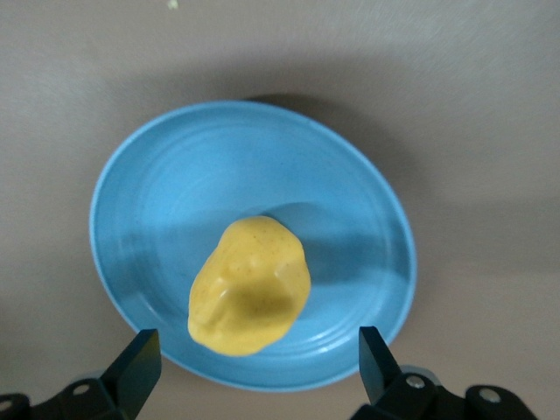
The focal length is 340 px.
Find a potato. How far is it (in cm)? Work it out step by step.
Location: (249, 297)
Edges: (213, 350), (288, 230)
Size in the image = sqrt((288 - 213)**2 + (350 - 230)**2) = 142 px
Physical size ~ 8.4 cm
Depth = focal length * physical size / size in the image = 340 * 8.4 / 142 = 20.1 cm
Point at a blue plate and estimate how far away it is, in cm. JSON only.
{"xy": [157, 201], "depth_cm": 21.6}
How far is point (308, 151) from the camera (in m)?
0.19
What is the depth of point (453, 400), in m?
0.10
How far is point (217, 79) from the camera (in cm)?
19.2
